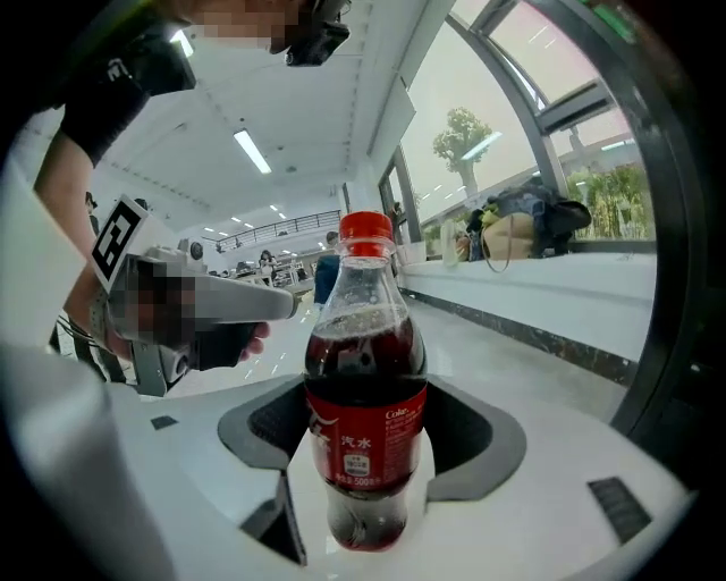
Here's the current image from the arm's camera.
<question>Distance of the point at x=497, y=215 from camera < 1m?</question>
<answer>yes</answer>
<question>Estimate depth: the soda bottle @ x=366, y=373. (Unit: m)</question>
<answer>about 0.07m</answer>
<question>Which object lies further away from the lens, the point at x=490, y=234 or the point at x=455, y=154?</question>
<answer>the point at x=455, y=154</answer>
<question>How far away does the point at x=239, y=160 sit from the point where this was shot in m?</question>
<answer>about 2.07m</answer>
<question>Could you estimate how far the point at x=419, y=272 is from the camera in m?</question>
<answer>about 1.62m</answer>
